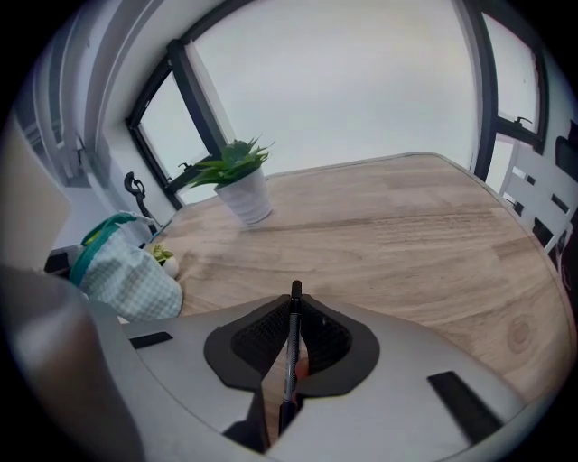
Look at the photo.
> How far does the camera sit from the spot at x=361, y=254?
1: 22 cm 2: 16 cm
2
> What's the range from the camera to the spot at x=402, y=251?
1: 8 cm 2: 4 cm 3: 25 cm 4: 14 cm
4
> What's the camera's distance to the spot at x=360, y=179?
1: 20 cm 2: 43 cm 3: 14 cm 4: 29 cm
4
> Depth reading at the spot at x=340, y=145?
1: 111 cm 2: 66 cm
2
> what depth is the spot at x=258, y=143 at
1: 74 cm 2: 493 cm 3: 262 cm 4: 139 cm
1
> What's the camera-distance offset of the spot at x=199, y=229 beyond the spot at x=389, y=281?
1: 40 cm 2: 16 cm 3: 10 cm 4: 26 cm
4
> How much distance lies between the spot at x=340, y=145 and the spot at x=402, y=251, point to point?
1: 128 cm 2: 72 cm
2
> If you measured straight from the spot at x=258, y=143 to the spot at x=389, y=281 with a ruler, what would you get?
1: 43 cm 2: 20 cm 3: 91 cm
3
